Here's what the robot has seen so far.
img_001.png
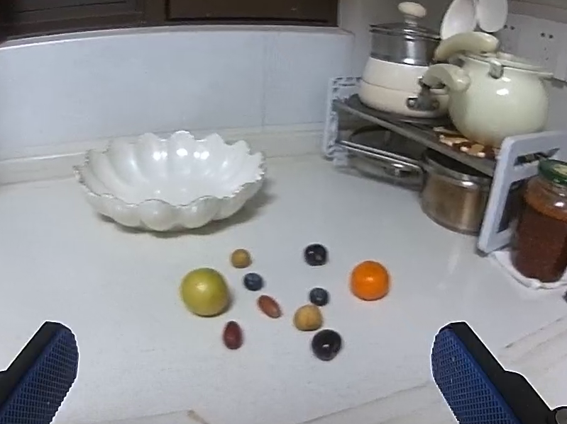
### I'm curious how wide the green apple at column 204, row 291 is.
4.8 centimetres.

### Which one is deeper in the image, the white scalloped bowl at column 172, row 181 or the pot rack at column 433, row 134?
The white scalloped bowl.

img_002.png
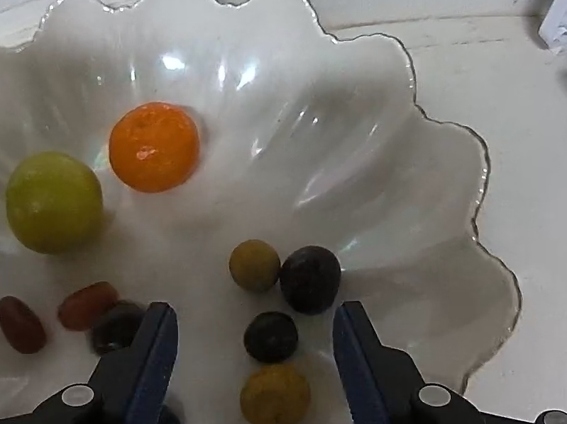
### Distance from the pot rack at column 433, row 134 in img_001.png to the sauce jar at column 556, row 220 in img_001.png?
23.9 centimetres.

